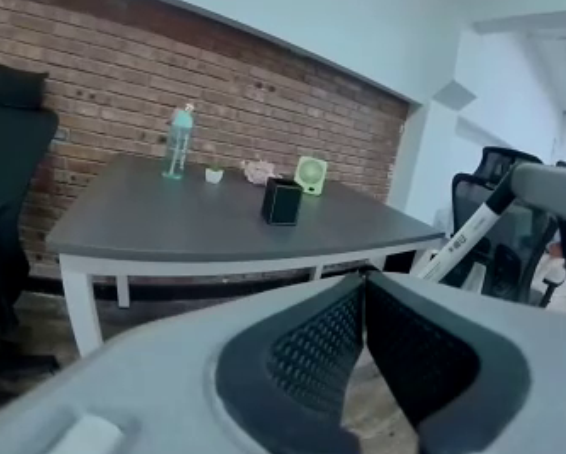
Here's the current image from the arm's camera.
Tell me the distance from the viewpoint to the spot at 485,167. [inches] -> 33.4 inches
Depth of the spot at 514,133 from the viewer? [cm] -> 219.0 centimetres
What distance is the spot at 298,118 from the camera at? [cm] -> 134.2 centimetres
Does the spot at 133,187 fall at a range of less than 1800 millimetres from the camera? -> yes
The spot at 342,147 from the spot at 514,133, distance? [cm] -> 263.9 centimetres
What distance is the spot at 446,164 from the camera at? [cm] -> 170.3 centimetres
